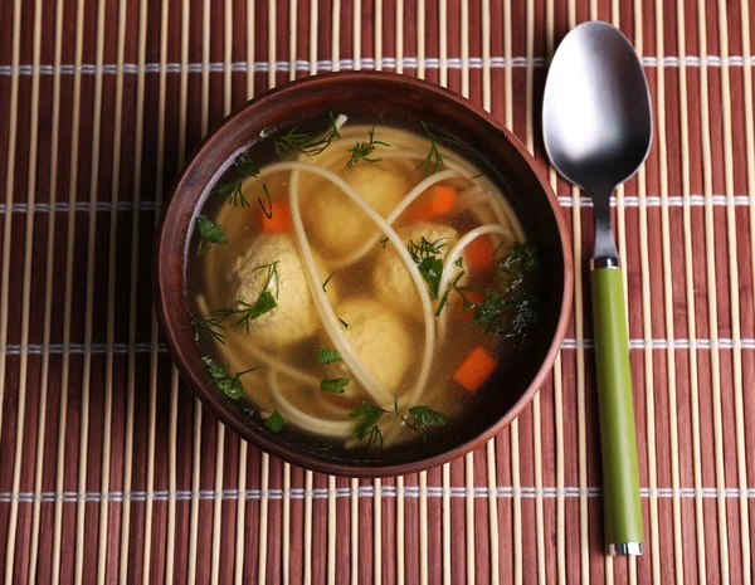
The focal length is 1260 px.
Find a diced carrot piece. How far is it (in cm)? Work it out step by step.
Location: (433, 203)
Edges: (407, 215), (457, 193)
Apparent span = √((457 - 407)² + (215 - 193)²) = 55 px
Real span ≈ 2.1 cm
Distance from the camera = focal length × real span / apparent span = 1260 × 2.1 / 55 = 48.1 cm
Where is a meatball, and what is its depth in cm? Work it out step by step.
Location: (282, 287)
Edges: (261, 234), (295, 342)
Apparent span = √((295 - 261)² + (342 - 234)²) = 113 px
Real span ≈ 4.1 cm
Distance from the camera = focal length × real span / apparent span = 1260 × 4.1 / 113 = 45.7 cm
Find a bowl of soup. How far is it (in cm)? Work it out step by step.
Location: (363, 276)
Edges: (159, 230), (566, 321)
Apparent span = √((566 - 159)² + (321 - 230)²) = 417 px
Real span ≈ 15.3 cm
Distance from the camera = focal length × real span / apparent span = 1260 × 15.3 / 417 = 46.2 cm
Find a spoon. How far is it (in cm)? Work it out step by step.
Location: (599, 165)
Edges: (592, 22), (626, 554)
Apparent span = √((626 - 592)² + (554 - 22)²) = 533 px
Real span ≈ 21.0 cm
Distance from the camera = focal length × real span / apparent span = 1260 × 21.0 / 533 = 49.6 cm
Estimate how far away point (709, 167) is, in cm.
50.2
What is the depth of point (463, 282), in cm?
46.3
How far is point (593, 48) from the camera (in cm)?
49.8
